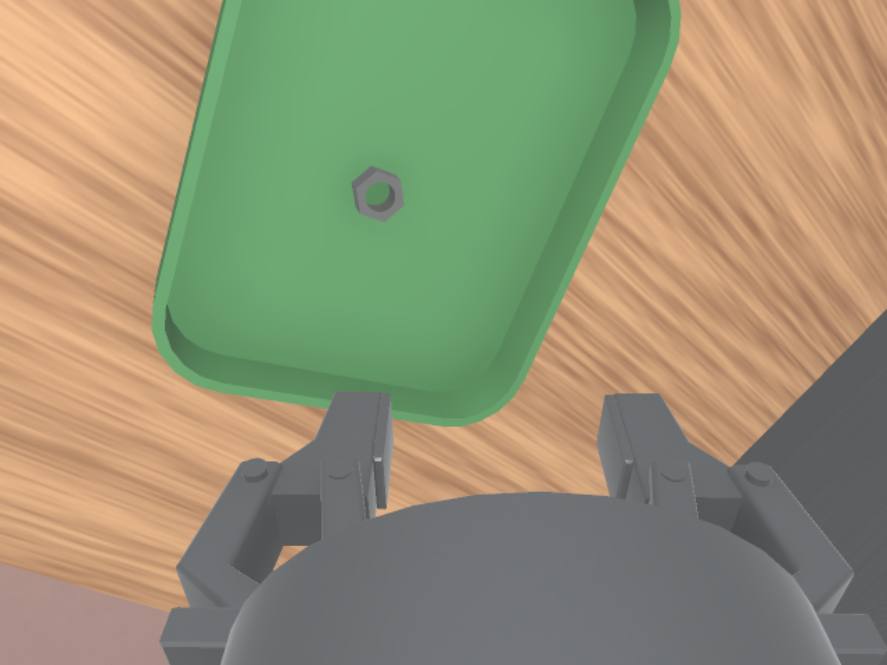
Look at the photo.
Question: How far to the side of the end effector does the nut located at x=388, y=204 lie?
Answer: 37 mm left

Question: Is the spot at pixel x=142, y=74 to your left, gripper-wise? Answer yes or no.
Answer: yes

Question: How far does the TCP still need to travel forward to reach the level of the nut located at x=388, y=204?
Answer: 159 mm

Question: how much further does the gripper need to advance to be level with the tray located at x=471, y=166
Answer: 179 mm

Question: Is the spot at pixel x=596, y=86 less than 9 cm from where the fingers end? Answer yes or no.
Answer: no

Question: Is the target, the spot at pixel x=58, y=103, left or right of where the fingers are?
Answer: left

